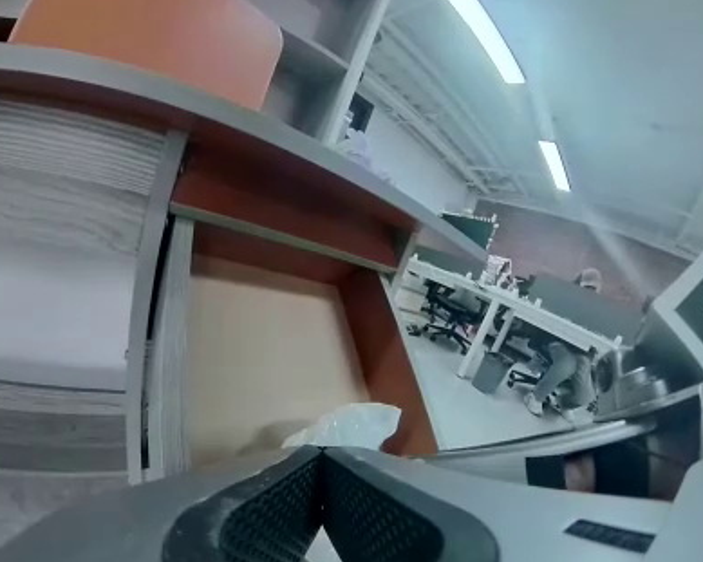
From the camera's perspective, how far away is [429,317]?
4064 mm

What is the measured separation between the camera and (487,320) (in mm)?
2082

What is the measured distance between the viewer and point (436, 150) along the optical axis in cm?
422.9

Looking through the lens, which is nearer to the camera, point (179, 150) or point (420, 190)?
point (179, 150)

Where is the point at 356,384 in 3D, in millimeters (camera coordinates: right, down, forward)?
(6, 96, 240)

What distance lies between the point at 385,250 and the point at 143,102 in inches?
8.52

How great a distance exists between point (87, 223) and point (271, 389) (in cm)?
16.2

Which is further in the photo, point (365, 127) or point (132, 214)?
point (365, 127)

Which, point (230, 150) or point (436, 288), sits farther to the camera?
point (436, 288)

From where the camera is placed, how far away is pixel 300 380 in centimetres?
20.6

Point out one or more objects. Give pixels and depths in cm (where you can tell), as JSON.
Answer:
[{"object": "orange panel", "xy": [150, 11]}, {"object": "drawer", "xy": [270, 344], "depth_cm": 20.5}]

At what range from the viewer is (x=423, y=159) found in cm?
427.3

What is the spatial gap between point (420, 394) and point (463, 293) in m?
3.184

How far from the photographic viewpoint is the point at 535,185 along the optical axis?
13.277 feet

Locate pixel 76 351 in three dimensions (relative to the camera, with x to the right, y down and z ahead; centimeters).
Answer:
(-50.0, 11.9, 33.9)

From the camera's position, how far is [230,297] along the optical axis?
20.4 centimetres

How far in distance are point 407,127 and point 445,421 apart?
3.954m

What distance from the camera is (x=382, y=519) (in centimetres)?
6.1
